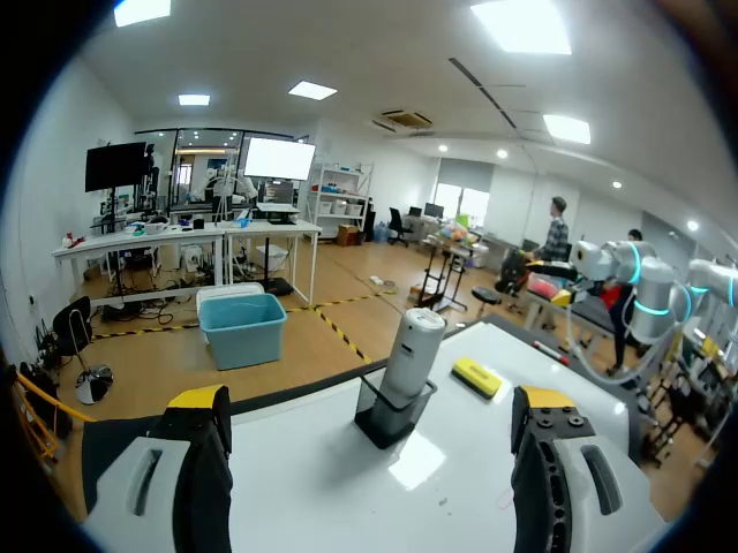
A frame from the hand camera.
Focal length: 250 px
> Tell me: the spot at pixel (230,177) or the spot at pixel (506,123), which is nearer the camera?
The spot at pixel (230,177) is in front.
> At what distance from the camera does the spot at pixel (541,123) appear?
Roughly 2.10 metres.
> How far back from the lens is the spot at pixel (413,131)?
4.21 metres from the camera.
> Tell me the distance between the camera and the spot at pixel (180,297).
It's about 1.81 metres away.
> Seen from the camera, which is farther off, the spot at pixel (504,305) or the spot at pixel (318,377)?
The spot at pixel (504,305), I'd say.
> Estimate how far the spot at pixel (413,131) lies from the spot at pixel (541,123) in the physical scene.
About 2.72 metres apart.
